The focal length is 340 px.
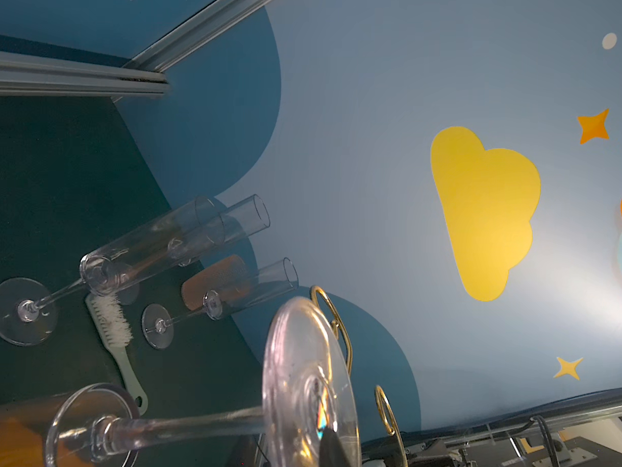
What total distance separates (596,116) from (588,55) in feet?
0.317

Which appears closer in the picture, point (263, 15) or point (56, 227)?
point (56, 227)

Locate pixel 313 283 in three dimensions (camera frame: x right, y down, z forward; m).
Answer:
(0.001, 0.113, 0.791)

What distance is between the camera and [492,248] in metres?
0.737

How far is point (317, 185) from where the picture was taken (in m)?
0.716

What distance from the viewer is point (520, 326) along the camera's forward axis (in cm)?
79.2

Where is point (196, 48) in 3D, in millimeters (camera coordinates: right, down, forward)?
(-213, -313, 632)

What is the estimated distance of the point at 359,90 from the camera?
25.68 inches

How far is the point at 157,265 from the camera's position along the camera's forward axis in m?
0.311

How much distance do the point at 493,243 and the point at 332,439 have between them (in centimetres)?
74.3

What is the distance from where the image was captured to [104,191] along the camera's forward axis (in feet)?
1.708

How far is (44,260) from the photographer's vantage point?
388mm

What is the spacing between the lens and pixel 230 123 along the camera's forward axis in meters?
0.685

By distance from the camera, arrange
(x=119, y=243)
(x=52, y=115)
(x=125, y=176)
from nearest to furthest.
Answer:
(x=119, y=243)
(x=52, y=115)
(x=125, y=176)

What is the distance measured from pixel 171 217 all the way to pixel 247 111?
1.419ft

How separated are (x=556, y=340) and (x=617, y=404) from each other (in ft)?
0.660

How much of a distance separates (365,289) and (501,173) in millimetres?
342

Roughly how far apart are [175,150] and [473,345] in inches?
30.71

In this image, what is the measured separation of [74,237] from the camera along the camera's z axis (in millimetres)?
439

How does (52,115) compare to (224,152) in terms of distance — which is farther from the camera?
(224,152)

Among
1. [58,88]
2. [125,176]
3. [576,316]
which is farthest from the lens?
[576,316]

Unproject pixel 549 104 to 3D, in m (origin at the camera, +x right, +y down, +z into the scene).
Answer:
(0.411, -0.206, 0.644)
